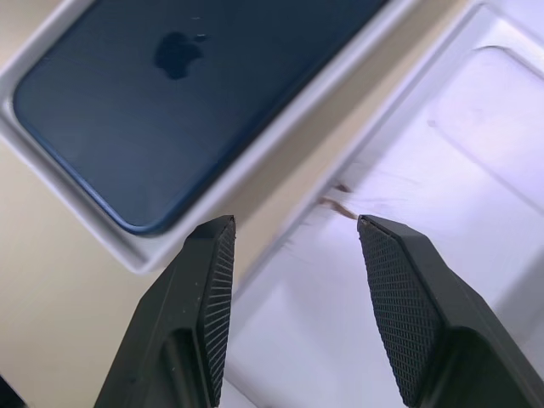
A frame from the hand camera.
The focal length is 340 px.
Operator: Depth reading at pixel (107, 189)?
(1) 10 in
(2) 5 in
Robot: 2
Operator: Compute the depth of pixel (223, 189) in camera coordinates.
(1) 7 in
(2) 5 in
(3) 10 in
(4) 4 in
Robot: 2
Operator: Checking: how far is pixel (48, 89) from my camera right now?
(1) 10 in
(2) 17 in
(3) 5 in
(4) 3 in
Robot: 3
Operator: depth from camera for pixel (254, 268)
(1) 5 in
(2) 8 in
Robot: 1
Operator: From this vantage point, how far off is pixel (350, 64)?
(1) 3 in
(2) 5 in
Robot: 2
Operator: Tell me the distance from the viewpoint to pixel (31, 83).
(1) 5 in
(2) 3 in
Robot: 1
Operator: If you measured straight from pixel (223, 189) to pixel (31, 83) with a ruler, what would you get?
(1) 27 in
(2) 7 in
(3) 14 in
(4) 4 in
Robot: 4
